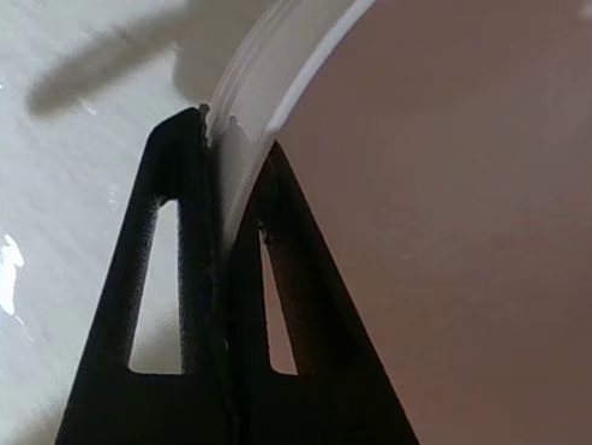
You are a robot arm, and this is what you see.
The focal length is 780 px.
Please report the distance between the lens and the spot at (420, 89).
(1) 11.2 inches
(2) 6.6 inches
(2) 6.6 inches
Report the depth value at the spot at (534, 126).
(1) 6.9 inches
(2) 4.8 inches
(1) 6.9 inches
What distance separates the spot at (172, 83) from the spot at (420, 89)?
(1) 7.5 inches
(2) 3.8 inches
(2) 3.8 inches
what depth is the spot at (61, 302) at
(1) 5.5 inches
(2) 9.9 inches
(2) 9.9 inches
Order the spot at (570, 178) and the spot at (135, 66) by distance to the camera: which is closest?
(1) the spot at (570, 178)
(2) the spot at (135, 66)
(1) the spot at (570, 178)
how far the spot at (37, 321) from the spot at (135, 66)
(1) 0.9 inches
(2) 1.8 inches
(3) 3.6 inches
(3) 3.6 inches
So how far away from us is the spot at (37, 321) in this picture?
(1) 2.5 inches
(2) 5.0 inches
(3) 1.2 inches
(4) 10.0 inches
(4) 10.0 inches
